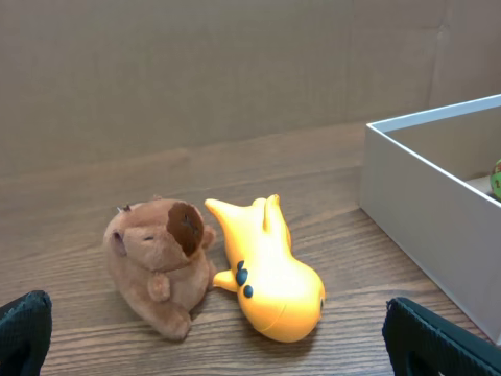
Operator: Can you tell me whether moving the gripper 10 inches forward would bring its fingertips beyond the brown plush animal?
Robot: Yep.
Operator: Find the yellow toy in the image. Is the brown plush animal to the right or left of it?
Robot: Left.
